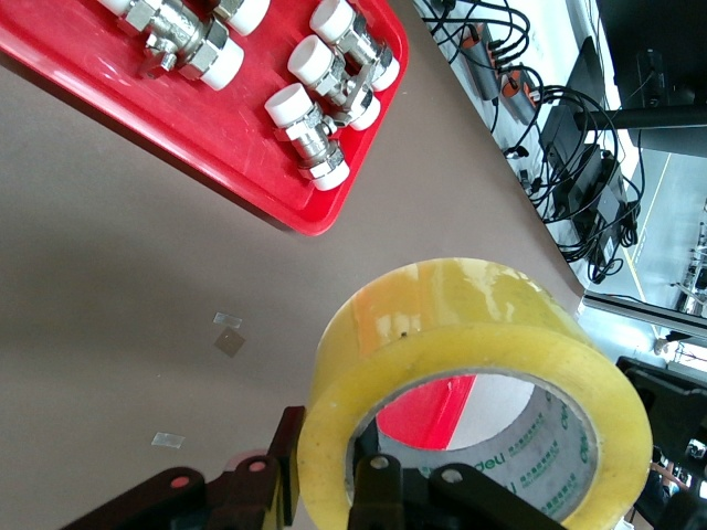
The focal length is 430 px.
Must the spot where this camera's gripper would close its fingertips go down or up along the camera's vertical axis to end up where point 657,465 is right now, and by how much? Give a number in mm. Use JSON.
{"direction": "down", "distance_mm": 41}

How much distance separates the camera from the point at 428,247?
0.654m

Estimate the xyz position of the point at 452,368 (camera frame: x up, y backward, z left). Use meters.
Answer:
(-0.028, -0.120, -0.027)

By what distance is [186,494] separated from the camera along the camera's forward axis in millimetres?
105

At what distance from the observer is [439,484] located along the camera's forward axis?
4.19 inches

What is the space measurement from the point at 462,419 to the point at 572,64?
761 millimetres

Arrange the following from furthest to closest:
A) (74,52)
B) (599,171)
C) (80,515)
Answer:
(599,171) → (80,515) → (74,52)

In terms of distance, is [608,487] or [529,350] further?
[608,487]

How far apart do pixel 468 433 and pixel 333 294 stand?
0.568m

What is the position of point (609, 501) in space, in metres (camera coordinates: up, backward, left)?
(-0.077, -0.141, -0.084)

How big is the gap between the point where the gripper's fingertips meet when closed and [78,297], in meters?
0.282

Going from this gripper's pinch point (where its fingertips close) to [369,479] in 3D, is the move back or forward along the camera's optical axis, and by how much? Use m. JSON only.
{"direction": "back", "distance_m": 0.054}

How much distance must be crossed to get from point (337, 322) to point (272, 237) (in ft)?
1.046

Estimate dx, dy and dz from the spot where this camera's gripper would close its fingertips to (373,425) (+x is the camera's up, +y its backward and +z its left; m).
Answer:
(0.010, 0.021, -0.016)

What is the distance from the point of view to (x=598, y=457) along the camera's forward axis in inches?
5.29

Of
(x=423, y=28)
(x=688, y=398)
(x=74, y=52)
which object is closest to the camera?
(x=688, y=398)

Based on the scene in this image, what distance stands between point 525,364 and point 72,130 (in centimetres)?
34.9

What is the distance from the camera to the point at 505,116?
722mm

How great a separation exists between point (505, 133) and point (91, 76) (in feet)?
2.050

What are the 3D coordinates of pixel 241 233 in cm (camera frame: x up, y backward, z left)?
(3.6, -43.0, 11.6)

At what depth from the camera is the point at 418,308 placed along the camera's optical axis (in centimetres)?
12.7

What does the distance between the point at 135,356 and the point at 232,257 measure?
12.6 centimetres

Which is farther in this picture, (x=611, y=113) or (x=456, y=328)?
(x=611, y=113)

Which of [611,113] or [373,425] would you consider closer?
[373,425]

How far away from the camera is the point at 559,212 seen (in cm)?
93.9

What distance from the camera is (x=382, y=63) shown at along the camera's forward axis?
17.57 inches

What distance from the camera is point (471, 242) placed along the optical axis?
2.408 feet
